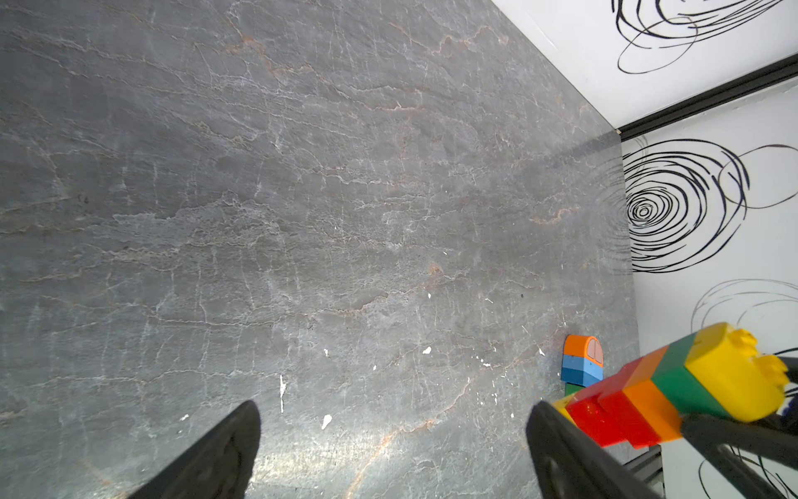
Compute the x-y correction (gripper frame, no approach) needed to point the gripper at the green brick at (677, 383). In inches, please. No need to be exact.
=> 6 in to the right, then 2 in down.
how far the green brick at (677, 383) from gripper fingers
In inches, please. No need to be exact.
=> 7 in.
